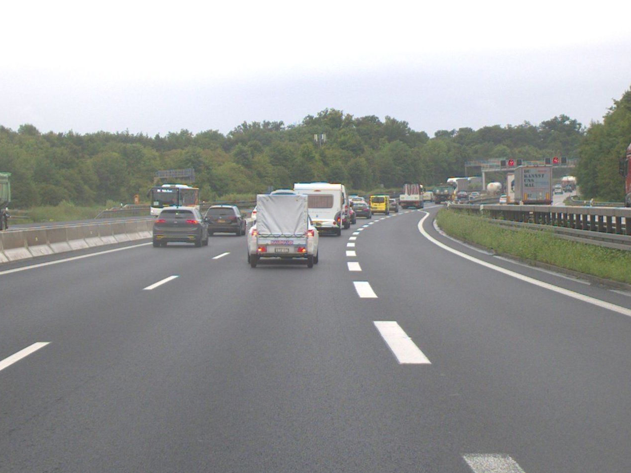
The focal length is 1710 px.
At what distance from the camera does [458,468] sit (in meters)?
10.1

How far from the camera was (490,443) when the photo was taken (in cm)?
1099

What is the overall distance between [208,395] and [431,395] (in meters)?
1.79

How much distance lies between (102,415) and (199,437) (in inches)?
50.7

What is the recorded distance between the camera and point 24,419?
39.5 feet

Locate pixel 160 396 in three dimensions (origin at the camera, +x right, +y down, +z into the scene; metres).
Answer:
(-1.25, 1.29, 13.88)

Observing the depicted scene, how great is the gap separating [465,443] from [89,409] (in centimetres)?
317

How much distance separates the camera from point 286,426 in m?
11.9

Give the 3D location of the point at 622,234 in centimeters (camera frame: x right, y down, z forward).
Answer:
(680, -4, 3790)

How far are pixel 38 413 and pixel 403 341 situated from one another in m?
7.46

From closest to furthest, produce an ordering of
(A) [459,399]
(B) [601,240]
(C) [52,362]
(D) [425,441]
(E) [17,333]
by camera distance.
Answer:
1. (D) [425,441]
2. (A) [459,399]
3. (C) [52,362]
4. (E) [17,333]
5. (B) [601,240]

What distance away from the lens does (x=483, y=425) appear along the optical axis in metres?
12.1

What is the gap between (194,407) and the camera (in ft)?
41.8

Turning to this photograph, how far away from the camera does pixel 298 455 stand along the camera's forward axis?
34.4 feet

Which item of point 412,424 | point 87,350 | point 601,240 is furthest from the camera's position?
point 601,240

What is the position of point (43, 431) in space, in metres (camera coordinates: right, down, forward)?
(-1.85, 1.32, 11.61)

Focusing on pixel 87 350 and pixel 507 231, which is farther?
pixel 507 231

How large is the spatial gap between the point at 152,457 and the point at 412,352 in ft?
25.0

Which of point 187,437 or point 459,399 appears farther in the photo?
point 459,399

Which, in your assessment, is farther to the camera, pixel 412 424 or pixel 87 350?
pixel 87 350

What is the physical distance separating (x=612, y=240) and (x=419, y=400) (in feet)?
87.3

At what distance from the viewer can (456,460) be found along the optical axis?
10292 millimetres

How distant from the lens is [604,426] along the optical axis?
12.0 meters
